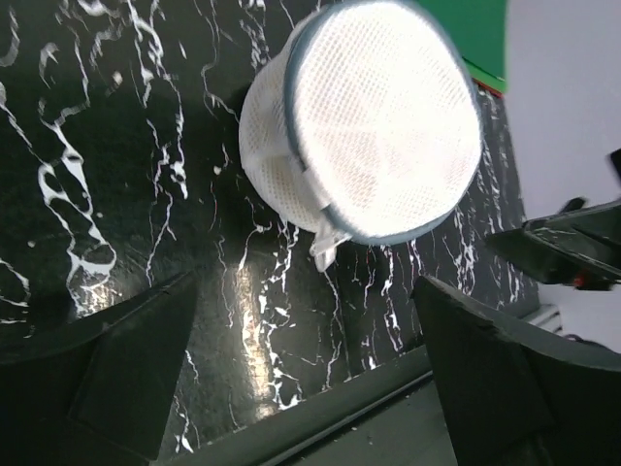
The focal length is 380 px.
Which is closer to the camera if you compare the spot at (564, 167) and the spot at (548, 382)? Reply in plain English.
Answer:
Of the two, the spot at (564, 167) and the spot at (548, 382), the one nearest the camera is the spot at (548, 382).
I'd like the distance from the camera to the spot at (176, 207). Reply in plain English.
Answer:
Relative to the camera, the spot at (176, 207) sits at a depth of 270mm.
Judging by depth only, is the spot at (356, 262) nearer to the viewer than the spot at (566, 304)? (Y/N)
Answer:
Y
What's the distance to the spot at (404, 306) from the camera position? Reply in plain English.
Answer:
In this image, the depth of the spot at (404, 306) is roughly 426mm.
